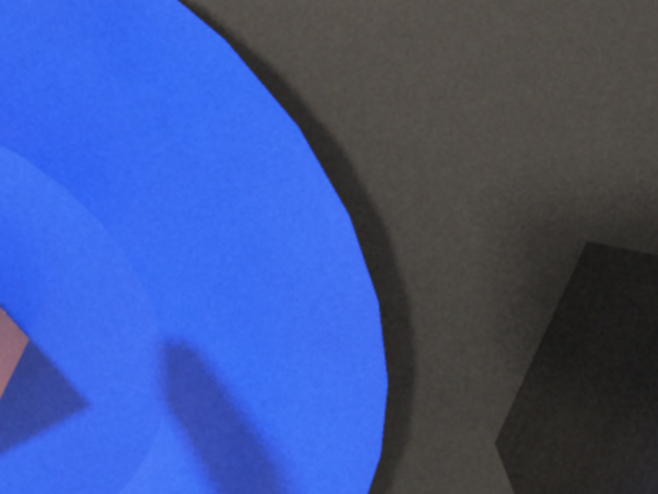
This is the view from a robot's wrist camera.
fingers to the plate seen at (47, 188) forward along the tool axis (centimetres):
5
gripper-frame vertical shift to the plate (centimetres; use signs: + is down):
-1
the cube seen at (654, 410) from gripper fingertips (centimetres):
5
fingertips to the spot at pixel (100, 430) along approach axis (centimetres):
5
